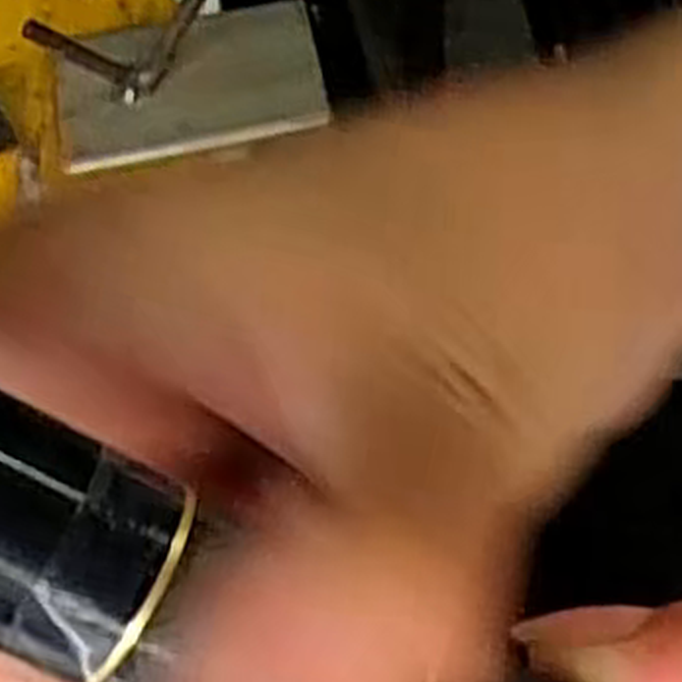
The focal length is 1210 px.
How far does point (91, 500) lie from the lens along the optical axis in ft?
0.40

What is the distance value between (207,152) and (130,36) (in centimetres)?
5.4

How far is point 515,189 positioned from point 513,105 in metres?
0.01

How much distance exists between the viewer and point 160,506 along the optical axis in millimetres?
123

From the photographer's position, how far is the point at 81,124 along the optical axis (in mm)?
389

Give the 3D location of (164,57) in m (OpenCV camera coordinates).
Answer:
(-0.055, -0.089, 0.381)

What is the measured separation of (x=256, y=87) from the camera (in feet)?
1.27

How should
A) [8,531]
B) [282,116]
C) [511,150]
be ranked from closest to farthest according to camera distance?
1. [8,531]
2. [511,150]
3. [282,116]

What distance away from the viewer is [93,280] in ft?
0.46

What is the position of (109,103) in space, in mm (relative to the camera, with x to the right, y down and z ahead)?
(-73, -76, 390)

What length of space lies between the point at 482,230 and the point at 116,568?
68 millimetres

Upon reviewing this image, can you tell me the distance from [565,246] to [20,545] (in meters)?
0.08

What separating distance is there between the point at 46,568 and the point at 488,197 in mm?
76

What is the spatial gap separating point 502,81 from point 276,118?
0.22m

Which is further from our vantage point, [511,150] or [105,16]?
[105,16]

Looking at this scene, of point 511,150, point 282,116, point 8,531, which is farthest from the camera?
point 282,116

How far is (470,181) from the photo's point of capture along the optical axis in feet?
0.53

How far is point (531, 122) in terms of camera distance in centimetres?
16.7

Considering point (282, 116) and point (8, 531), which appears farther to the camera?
point (282, 116)

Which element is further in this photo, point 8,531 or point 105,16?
point 105,16

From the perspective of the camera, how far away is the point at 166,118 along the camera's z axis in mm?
386

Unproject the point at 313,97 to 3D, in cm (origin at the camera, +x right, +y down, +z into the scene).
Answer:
(-0.9, -7.8, 38.6)

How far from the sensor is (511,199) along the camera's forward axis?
162 mm
